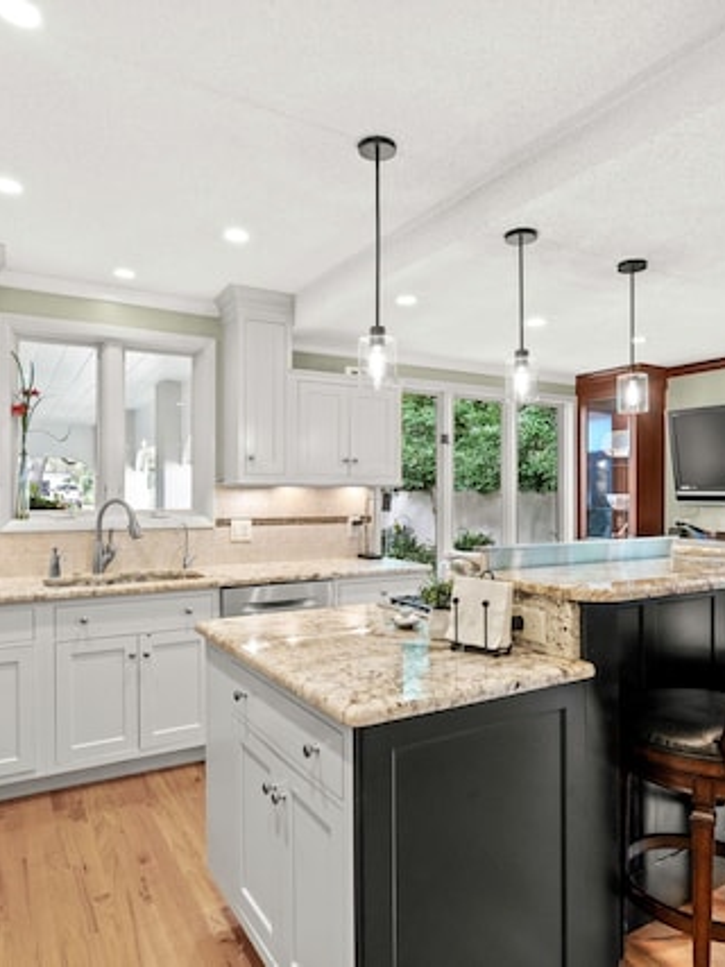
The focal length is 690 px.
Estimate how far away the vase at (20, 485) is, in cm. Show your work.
Edges: (22, 458), (21, 519)
Actual size ~ 34.0 cm
Apparent size = sqrt((22 - 21)**2 + (519 - 458)**2) = 61 px
Depth = focal length * actual size / apparent size = 690 * 34.0 / 61 = 384.6 cm
